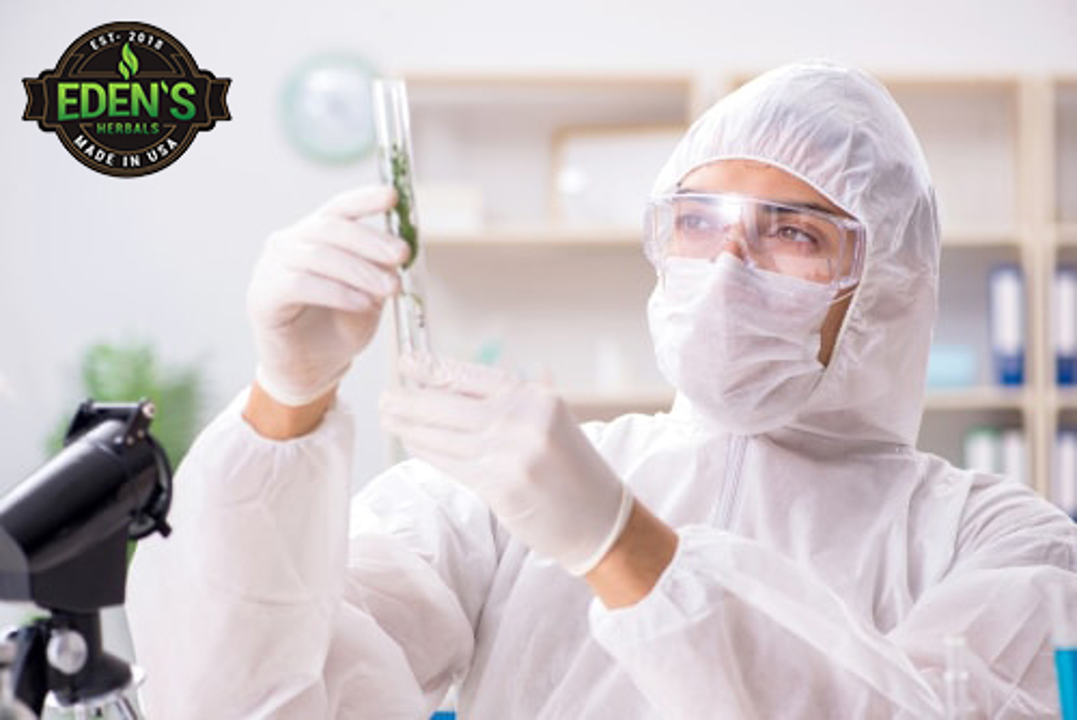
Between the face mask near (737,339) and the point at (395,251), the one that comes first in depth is the point at (395,251).
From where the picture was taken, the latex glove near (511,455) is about 1.3 m away.
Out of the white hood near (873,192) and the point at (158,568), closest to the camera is the point at (158,568).
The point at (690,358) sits 1.7 m from the camera.
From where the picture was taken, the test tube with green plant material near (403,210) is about 1.4 m away.
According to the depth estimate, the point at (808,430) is 1.7 m from the camera.
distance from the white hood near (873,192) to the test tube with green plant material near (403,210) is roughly 0.5 m
